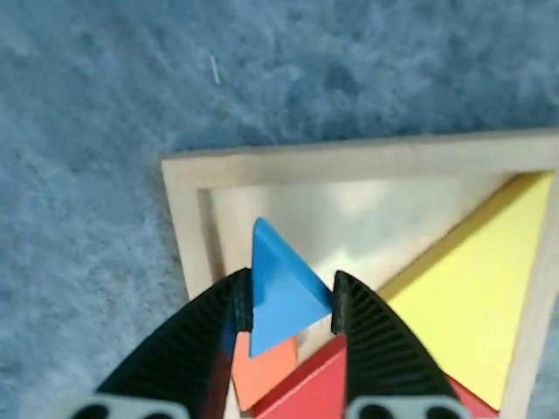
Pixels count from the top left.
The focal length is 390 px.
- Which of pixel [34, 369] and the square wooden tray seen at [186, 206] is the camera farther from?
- Pixel [34, 369] is more distant.
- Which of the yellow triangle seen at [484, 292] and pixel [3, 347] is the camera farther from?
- Pixel [3, 347] is more distant.
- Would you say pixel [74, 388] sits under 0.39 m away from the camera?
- yes
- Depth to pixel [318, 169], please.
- Roughly 11.3 cm.
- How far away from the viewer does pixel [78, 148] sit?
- Close to 12.2 cm.
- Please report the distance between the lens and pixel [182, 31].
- Its depth is about 10.6 cm.
